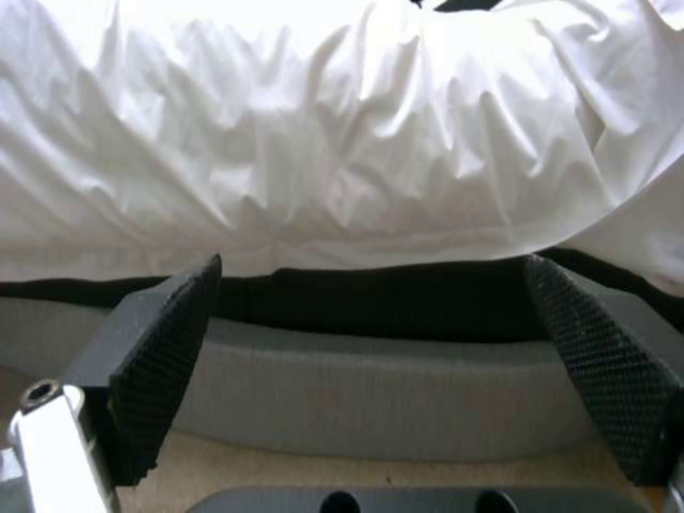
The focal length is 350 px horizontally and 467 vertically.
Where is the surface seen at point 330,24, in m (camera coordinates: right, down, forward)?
(-0.015, -0.189, 0.370)

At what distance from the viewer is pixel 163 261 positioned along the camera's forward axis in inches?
18.78

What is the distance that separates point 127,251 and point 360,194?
0.32 metres

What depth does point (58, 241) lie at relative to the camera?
0.43 metres

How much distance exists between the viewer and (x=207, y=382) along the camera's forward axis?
55.5 cm

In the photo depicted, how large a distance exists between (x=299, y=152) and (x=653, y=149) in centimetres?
39.3

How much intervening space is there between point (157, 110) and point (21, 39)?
152mm

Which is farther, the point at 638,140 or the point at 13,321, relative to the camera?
the point at 13,321

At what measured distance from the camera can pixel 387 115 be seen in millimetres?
395

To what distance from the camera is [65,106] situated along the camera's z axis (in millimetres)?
386

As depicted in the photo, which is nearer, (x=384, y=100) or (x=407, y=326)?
(x=384, y=100)

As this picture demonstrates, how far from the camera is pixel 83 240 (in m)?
0.44

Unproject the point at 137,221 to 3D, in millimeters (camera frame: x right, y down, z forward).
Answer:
(-262, -33, 432)

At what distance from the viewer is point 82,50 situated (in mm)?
375

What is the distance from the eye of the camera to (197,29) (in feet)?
1.24

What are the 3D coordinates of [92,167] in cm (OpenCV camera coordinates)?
(-30.2, -8.1, 40.7)

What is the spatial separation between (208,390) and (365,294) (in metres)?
0.28

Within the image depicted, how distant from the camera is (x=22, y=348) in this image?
618mm

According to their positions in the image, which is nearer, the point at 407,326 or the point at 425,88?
the point at 425,88

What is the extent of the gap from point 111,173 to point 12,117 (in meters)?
0.11

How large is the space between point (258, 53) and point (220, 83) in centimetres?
5.1
